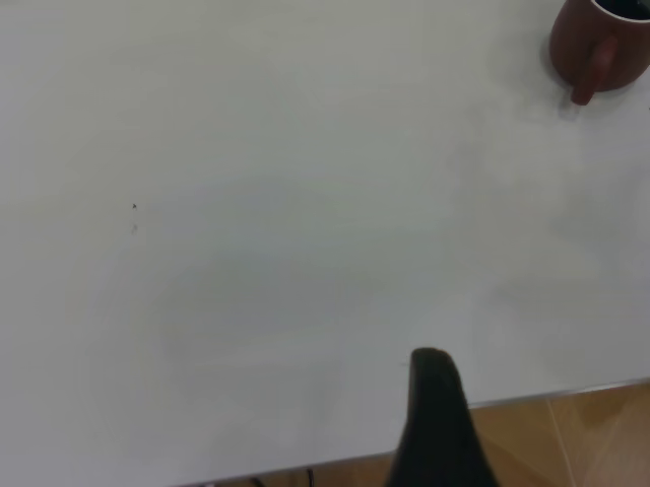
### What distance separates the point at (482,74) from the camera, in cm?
60.9

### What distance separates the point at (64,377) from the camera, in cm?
48.4

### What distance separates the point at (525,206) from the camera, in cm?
54.7

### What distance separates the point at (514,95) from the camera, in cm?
59.8

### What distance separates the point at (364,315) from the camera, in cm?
50.5

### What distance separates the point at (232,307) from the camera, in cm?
50.8

